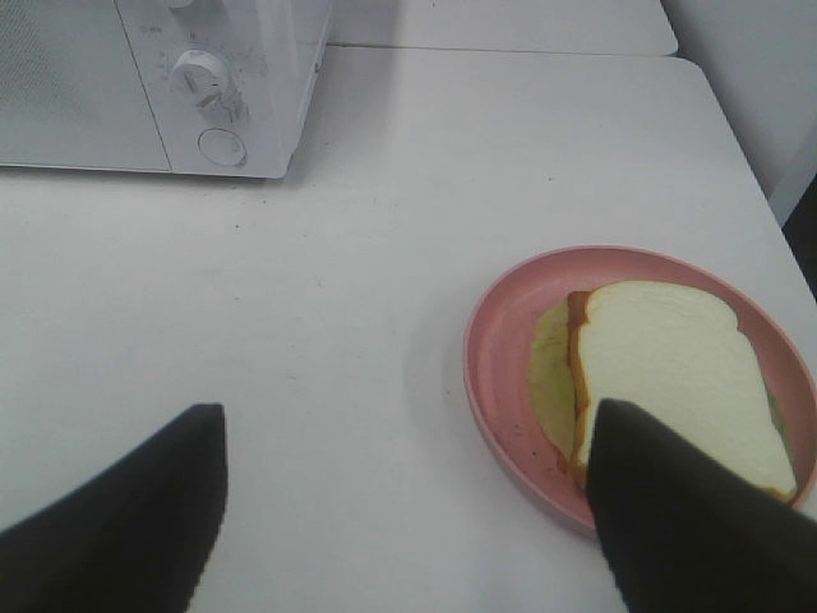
The separation between the fingertips and the sandwich @ x=670, y=382 measures 268 millimeters.
Looking down the gripper's axis, the fingertips are behind the round pink plate @ x=501, y=372 by 250 millimeters.
The sideways correction needed to align the end effector with the round pink plate @ x=501, y=372 is 63 millimeters to the right.
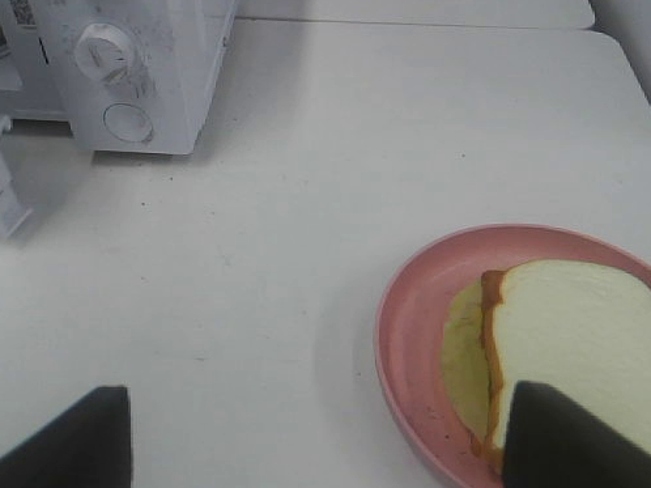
The separation between the fingertips and the pink plate @ x=416, y=321 measures 300 millimeters.
Looking down the gripper's axis, the fingertips are behind the sandwich @ x=587, y=364 by 201 millimeters.
The sideways correction needed to align the end effector with the sandwich @ x=587, y=364 is 146 millimeters to the right.
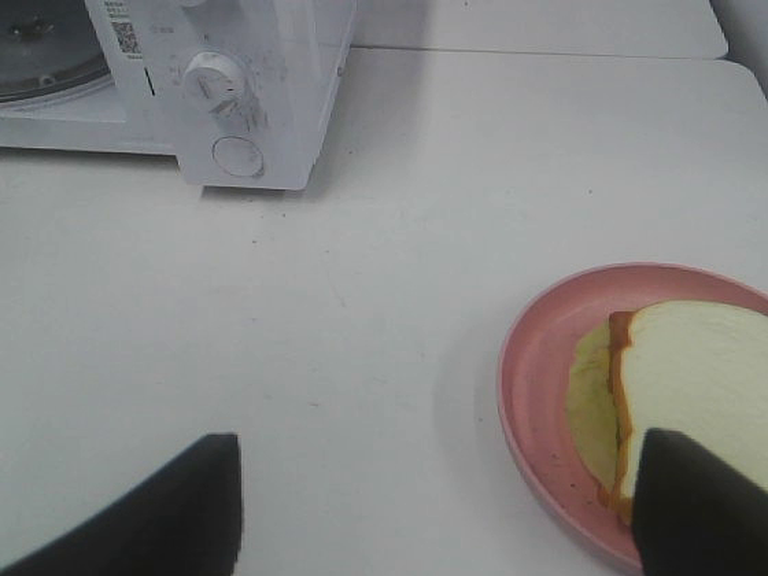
The separation between the fingertips and the round pink plate @ x=525, y=366 measures 295 millimeters.
Looking down the gripper's axis, the fingertips are behind the sandwich @ x=713, y=384 by 216 millimeters.
The sideways correction needed to align the end effector with the sandwich @ x=713, y=384 is 148 millimeters to the right.
